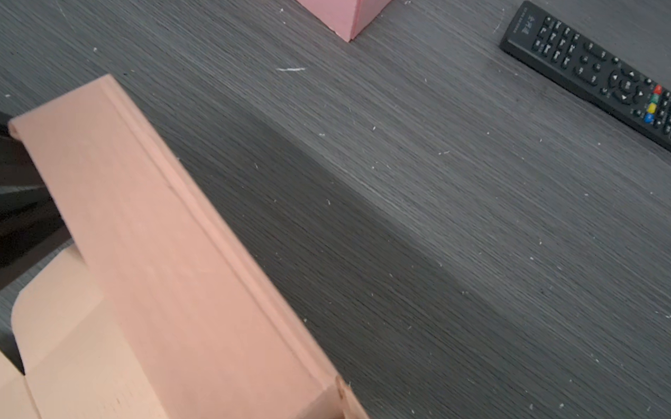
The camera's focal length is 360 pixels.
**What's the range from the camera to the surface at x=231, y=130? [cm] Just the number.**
28.4

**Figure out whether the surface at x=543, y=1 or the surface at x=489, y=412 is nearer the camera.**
surface at x=489, y=412

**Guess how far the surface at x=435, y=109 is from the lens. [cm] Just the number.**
30.5

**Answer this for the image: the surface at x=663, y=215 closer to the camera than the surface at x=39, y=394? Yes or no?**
No

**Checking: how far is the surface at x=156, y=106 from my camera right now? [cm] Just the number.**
28.6

